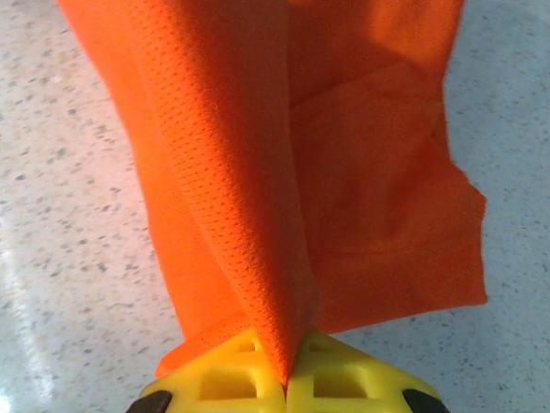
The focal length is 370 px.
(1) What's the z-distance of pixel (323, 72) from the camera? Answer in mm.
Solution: About 228 millimeters
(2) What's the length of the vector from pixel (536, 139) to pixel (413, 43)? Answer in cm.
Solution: About 13.9 centimeters
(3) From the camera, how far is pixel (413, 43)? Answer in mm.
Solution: About 238 millimeters
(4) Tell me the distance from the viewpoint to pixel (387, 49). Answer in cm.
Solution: About 23.5 centimeters
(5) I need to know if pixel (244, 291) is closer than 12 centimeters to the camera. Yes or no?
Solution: Yes
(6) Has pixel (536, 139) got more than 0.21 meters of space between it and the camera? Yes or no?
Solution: Yes
